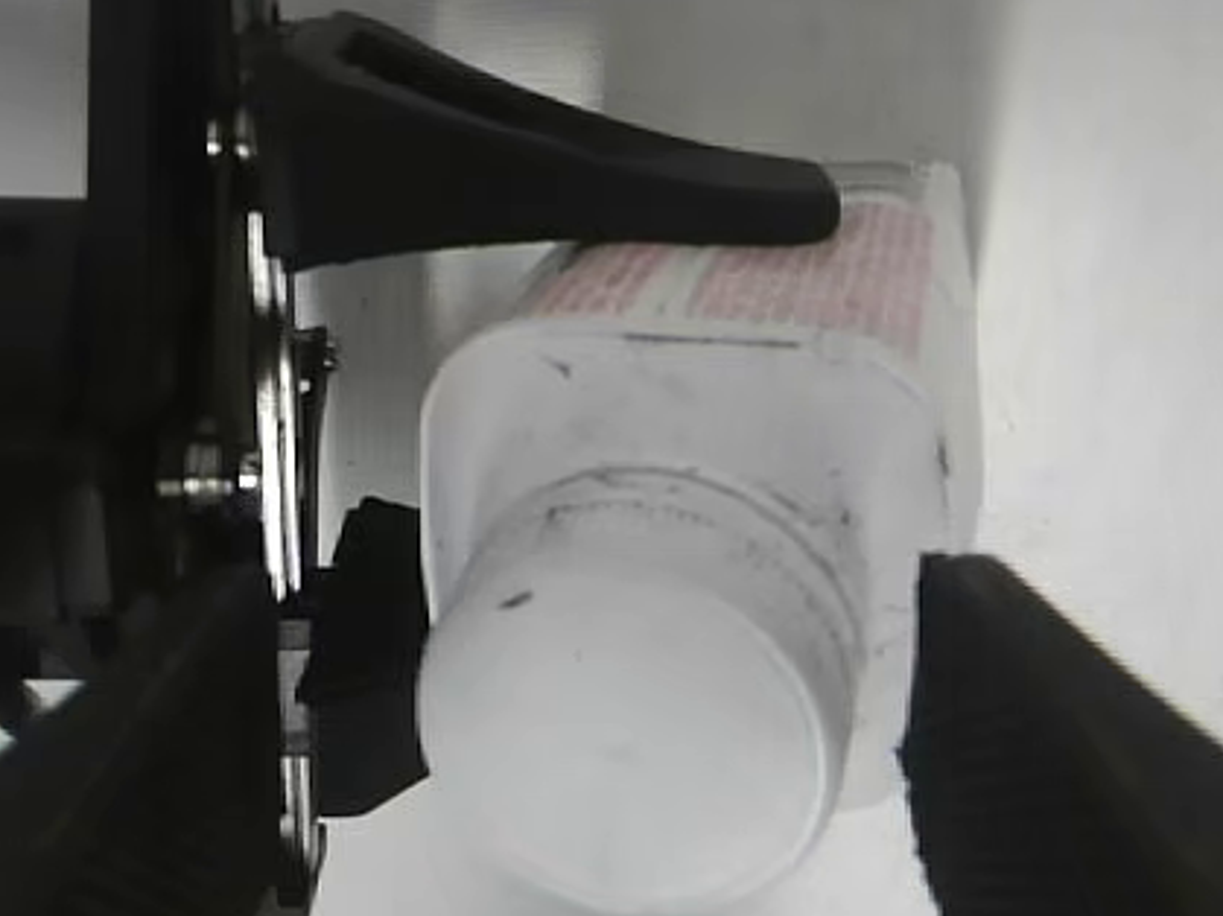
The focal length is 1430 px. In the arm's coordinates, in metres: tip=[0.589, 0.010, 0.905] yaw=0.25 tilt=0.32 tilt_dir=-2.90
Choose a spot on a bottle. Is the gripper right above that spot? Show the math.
Bottle: pixel (699, 468)
Spot straight below the gripper: (602, 654)
Gap right in the image ≈ 0.003 m
Gap up in the image ≈ 0.008 m
Image right, in the arm's axes = (cos(yaw), sin(yaw)) = (cos(0.25), sin(0.25)) = (0.969, 0.247)
Image up, in the arm's axes = (-sin(yaw), cos(yaw)) = (-0.247, 0.969)
Move = gap right × image right + gap up × image up = 0.003 × (0.969, 0.247) + 0.008 × (-0.247, 0.969) = (0.001, 0.008) m
New position = tip + move = (0.589, 0.010) + (0.001, 0.008) = (0.590, 0.018) m
Length of the move = √(0.001² + 0.008²) = 0.008 m
Lined up (within 0.02 m)? 0.008 < 0.02, so yes
